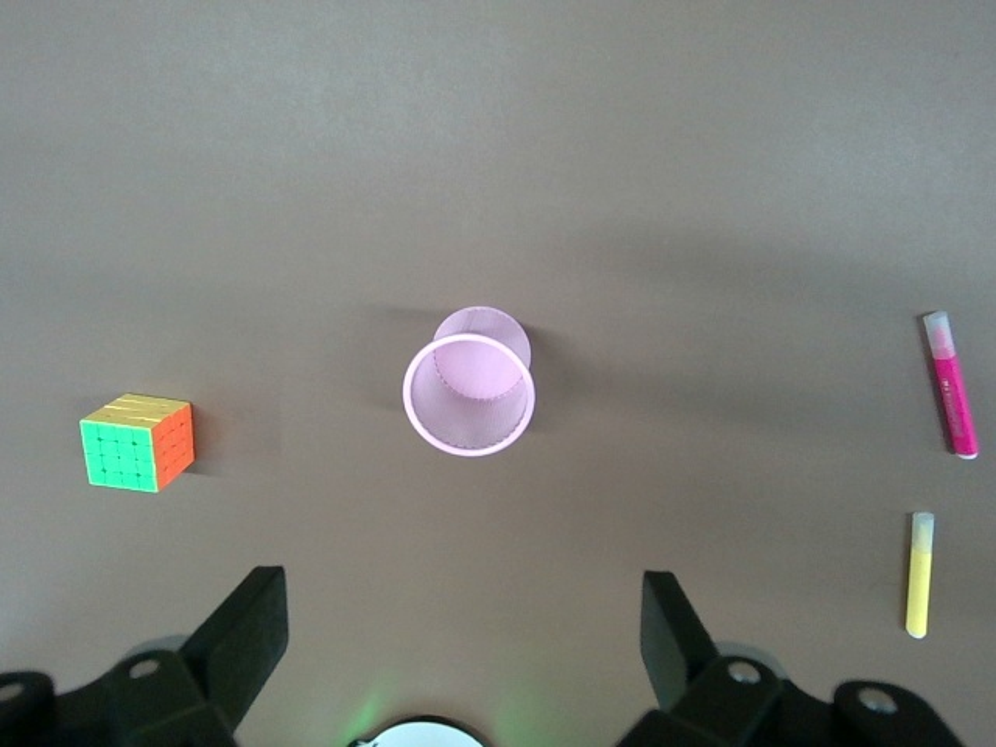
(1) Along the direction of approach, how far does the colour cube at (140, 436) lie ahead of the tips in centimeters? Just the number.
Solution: 31.5
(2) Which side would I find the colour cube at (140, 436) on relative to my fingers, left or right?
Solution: left
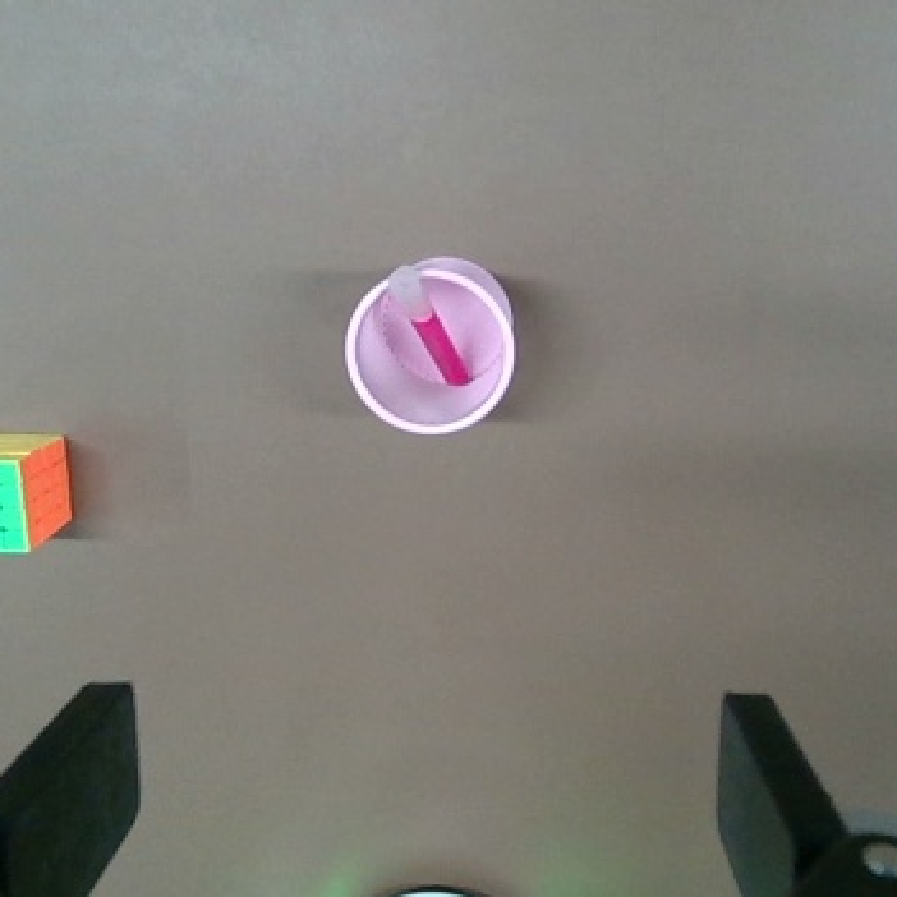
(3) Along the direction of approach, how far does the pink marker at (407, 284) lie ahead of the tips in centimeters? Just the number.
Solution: 35.2
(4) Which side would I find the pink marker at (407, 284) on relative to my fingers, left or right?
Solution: left
